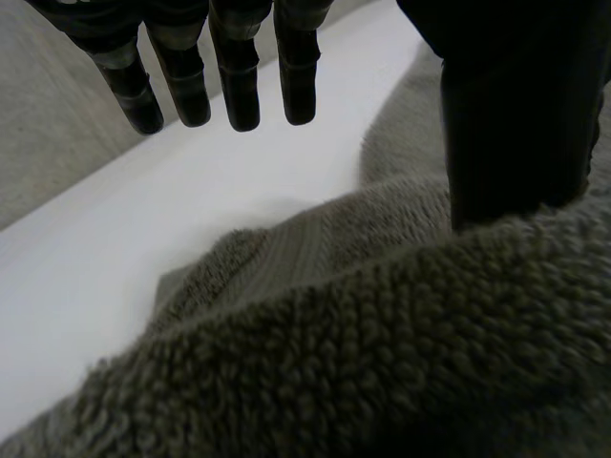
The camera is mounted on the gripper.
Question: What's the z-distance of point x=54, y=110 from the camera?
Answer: Roughly 47.9 cm

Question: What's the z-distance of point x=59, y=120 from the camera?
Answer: Roughly 48.5 cm

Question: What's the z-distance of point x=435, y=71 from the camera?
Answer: Roughly 29.3 cm

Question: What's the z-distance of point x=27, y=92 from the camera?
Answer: Roughly 45.6 cm

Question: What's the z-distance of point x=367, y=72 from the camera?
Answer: Roughly 38.9 cm

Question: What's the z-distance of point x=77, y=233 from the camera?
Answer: Roughly 34.2 cm

